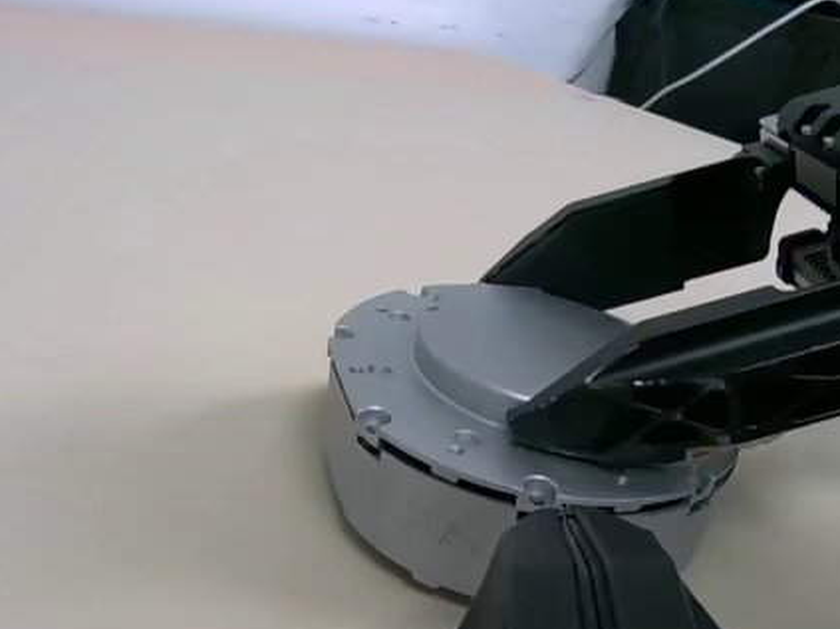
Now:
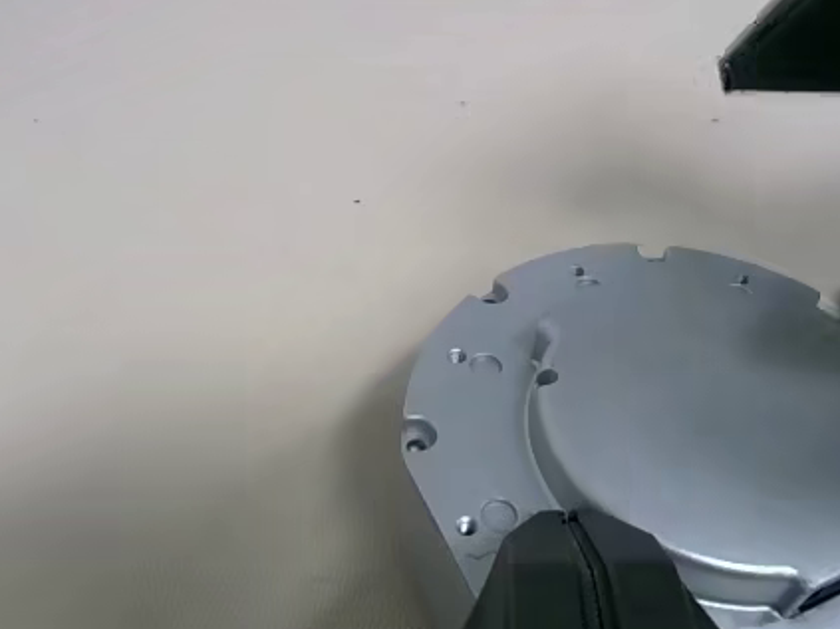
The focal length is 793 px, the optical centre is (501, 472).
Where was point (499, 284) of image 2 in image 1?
[423, 290]
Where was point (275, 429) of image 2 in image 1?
[260, 390]
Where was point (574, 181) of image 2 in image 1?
hidden
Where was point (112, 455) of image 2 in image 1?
[144, 378]
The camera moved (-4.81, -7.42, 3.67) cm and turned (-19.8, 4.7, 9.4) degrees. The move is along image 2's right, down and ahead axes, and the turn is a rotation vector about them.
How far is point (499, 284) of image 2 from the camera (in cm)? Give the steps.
In image 1: (423, 290)
Lens distortion: small
Without the rotation = (423, 290) rotated by (19.8, -4.7, -9.4) degrees = (280, -17)
Shift in y = -17 - 284 = -301 px
Pixels from centre = -17 - 472 = -489 px
Depth = (focal length * move down - pixels from centre * move ahead) / shift = (793 * (-7.42) - (-489) * 3.67) / (-301) = (-5884.06 - (-1794.63)) / (-301) = -4089.43 / (-301) = 13.6 cm
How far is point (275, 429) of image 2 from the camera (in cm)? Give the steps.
In image 1: (260, 390)
Lens distortion: small
Without the rotation = (260, 390) rotated by (19.8, -4.7, -9.4) degrees = (124, 138)
Shift in y = 138 - 429 = -291 px
Pixels from centre = 138 - 472 = -334 px
Depth = (focal length * move down - pixels from centre * move ahead) / shift = (793 * (-7.42) - (-334) * 3.67) / (-291) = (-5884.06 - (-1225.78)) / (-291) = -4658.28 / (-291) = 16.0 cm
